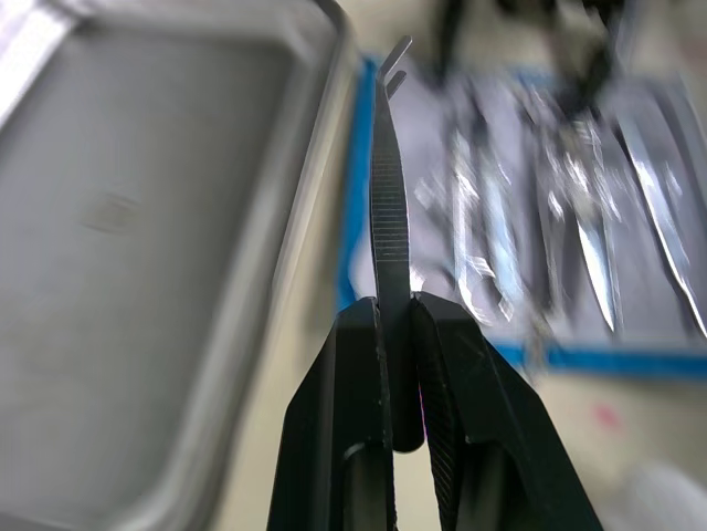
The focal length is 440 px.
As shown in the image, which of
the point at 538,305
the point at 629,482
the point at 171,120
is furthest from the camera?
the point at 171,120

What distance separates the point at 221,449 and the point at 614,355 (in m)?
0.172

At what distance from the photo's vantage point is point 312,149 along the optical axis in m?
0.234

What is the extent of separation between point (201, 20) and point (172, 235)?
15.2 cm

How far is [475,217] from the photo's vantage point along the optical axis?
215mm

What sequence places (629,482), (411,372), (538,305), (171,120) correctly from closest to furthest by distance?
(411,372) → (629,482) → (538,305) → (171,120)

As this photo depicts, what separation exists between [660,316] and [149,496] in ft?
0.761

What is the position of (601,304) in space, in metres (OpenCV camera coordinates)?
(0.113, 0.018, 0.197)

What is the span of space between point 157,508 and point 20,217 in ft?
0.577

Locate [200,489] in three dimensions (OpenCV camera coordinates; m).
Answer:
(-0.061, 0.088, 0.170)

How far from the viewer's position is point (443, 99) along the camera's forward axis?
0.244 metres

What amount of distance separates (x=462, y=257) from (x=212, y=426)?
135 millimetres

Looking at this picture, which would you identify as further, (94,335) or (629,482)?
(94,335)

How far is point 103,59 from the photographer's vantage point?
0.276 metres

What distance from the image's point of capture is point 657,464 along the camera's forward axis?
0.571ft

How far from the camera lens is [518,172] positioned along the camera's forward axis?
0.737ft

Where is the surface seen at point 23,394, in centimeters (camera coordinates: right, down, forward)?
(-15.2, 5.9, 19.7)

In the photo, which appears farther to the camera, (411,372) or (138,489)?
(138,489)

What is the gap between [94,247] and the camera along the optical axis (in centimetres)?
22.4

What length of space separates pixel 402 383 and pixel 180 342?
14.5 centimetres

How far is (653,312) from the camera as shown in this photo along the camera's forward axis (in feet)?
0.638

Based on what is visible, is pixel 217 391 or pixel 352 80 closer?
pixel 217 391

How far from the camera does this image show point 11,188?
24.3 centimetres
